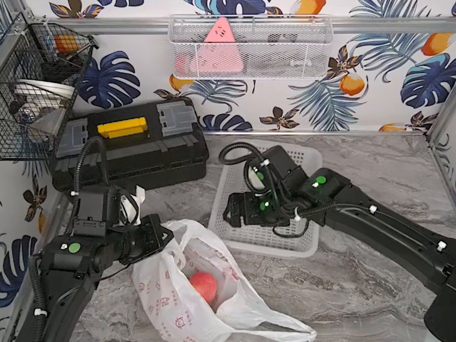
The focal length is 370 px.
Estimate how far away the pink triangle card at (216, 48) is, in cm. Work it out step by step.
True span ≈ 12.2 cm
Opposite edges: (216, 22), (216, 73)
Span in the image = 73 − 22 = 51 px
Distance from the camera = focal length × true span ÷ span in the image = 370 × 12.2 ÷ 51 = 88.5 cm
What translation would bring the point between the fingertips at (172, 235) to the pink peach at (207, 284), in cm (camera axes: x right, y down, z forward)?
6.5, 12.2, 7.2
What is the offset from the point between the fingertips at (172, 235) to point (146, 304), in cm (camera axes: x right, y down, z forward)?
-5.7, 14.6, 0.6
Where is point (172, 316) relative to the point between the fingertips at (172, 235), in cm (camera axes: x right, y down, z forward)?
0.9, 14.8, -5.0
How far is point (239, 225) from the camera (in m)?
0.723
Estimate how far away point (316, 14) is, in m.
0.944
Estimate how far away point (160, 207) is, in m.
1.048
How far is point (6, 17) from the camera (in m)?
0.898
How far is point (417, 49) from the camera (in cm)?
103.2
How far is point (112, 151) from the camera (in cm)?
97.1
